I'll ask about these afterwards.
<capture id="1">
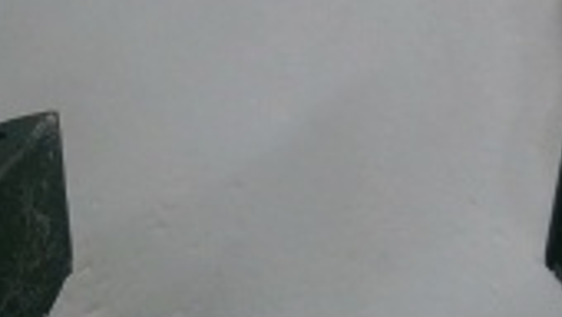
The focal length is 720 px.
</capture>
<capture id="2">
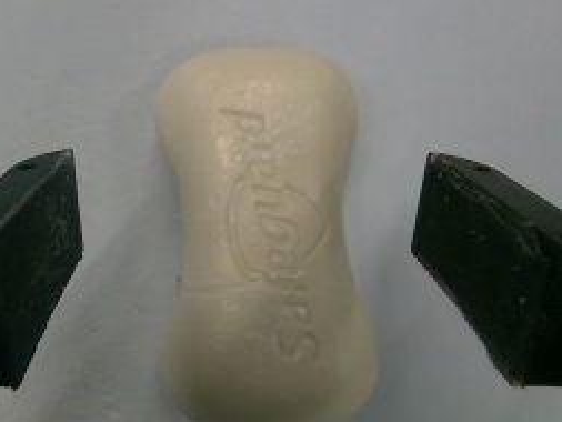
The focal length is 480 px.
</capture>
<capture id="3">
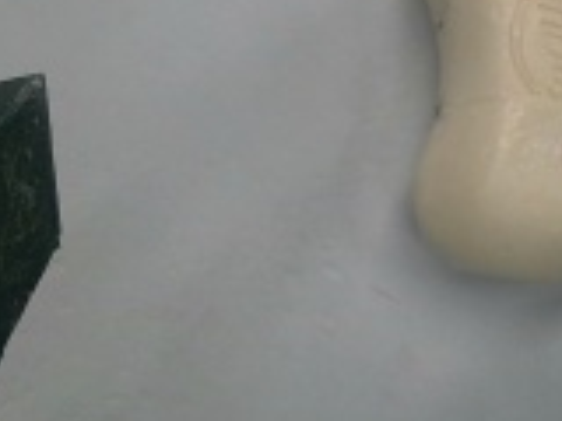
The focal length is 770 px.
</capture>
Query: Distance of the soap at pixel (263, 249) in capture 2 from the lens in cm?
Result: It's about 10.8 centimetres away.
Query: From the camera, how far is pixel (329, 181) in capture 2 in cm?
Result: The camera is 11.5 centimetres from pixel (329, 181) in capture 2.
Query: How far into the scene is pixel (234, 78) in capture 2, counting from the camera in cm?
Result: I'd say 11.2 centimetres.
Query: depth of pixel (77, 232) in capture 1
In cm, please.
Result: The depth is 15.0 centimetres.
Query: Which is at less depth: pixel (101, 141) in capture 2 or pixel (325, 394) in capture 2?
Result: Pixel (325, 394) in capture 2 is closer to the camera.
